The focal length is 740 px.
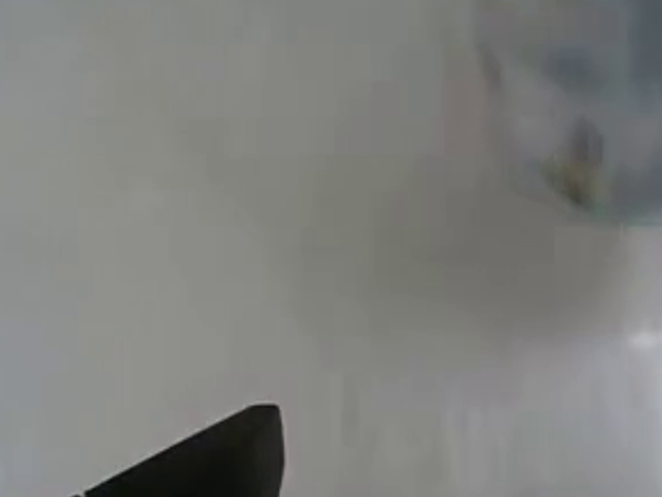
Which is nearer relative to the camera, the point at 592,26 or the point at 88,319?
the point at 592,26

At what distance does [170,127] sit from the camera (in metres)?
0.296

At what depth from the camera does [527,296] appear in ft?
0.784

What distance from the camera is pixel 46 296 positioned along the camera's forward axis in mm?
286

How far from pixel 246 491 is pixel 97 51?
262mm

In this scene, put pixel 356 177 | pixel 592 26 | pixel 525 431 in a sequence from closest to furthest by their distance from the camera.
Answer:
pixel 592 26 → pixel 525 431 → pixel 356 177

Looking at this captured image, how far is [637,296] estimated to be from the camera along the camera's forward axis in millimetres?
229

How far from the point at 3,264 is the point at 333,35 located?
0.148 m

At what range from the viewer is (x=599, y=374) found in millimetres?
223

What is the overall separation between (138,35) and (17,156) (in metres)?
0.066

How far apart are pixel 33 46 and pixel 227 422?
0.270 meters

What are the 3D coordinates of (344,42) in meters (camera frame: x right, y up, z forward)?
(0.007, 0.077, 0.290)

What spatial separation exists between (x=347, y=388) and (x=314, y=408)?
12 millimetres

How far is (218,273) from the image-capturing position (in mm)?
271

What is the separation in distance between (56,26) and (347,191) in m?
0.145

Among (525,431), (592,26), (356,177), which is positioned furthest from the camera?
(356,177)

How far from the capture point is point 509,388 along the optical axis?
230 mm

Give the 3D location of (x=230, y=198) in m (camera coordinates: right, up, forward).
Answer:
(-0.035, 0.018, 0.279)

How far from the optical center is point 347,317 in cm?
25.3

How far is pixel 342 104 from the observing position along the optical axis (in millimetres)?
281

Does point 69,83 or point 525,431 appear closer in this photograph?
point 525,431

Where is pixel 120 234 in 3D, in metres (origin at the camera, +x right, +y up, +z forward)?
(-0.074, 0.004, 0.286)

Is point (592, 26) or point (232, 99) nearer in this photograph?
point (592, 26)
